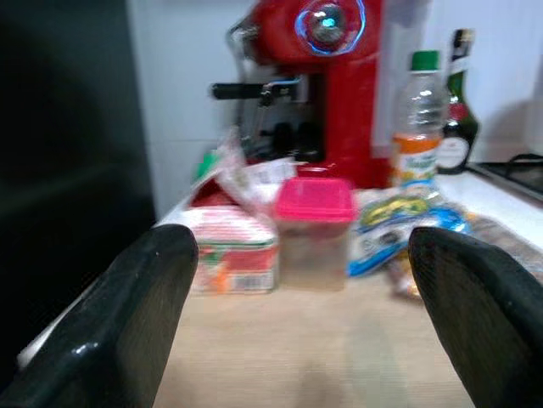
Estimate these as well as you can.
Input: Would you say the spot at pixel (481, 323) sits under 1 inch away from the camera?
A. Yes B. No
Output: B
Input: Which is closest to the camera between the spot at pixel (277, 270) and the spot at pixel (359, 319)?
A. the spot at pixel (359, 319) B. the spot at pixel (277, 270)
Output: A
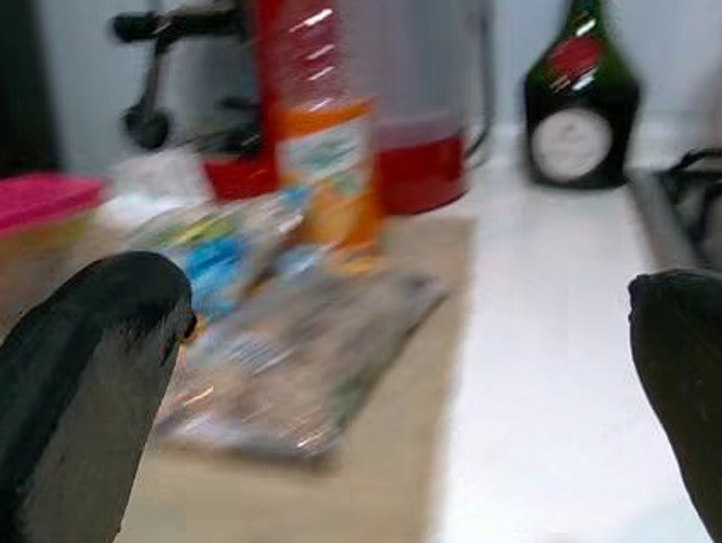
Input: Would you say the spot at pixel (405, 328) sits under 6 inches away from the camera?
A. No B. Yes
Output: A
Input: Which is closest to the camera between the spot at pixel (717, 219) and the spot at pixel (548, 151)?
A. the spot at pixel (548, 151) B. the spot at pixel (717, 219)
Output: B
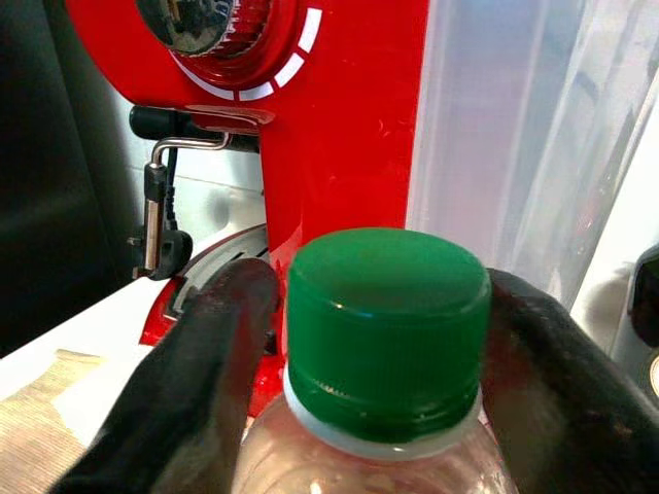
Input: Would you say the green cap @ (385, 313) sits under 0.99 inches away from the camera?
A. No B. Yes
Output: A
Input: Which is closest to the camera between the spot at pixel (273, 31) and the spot at pixel (240, 330)?
A. the spot at pixel (273, 31) B. the spot at pixel (240, 330)
Output: B
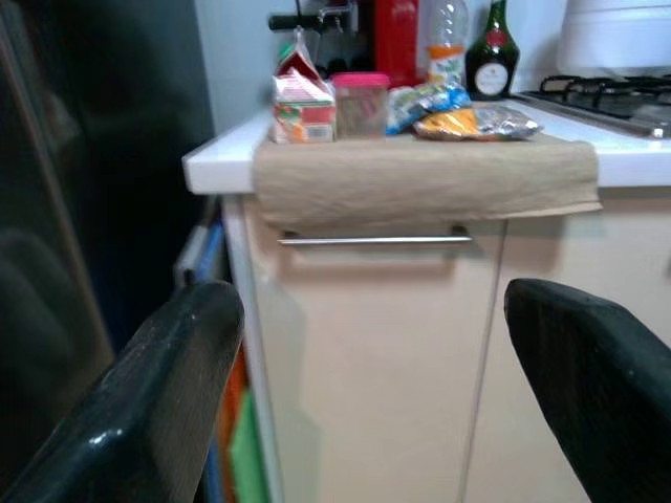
Input: Would you say the dark green bottle @ (491, 53) sits under 70 inches away from the camera?
A. Yes B. No
Output: A
Input: Which is closest to the camera between the spot at pixel (354, 416) and the spot at pixel (233, 352)?
A. the spot at pixel (354, 416) B. the spot at pixel (233, 352)
Output: B
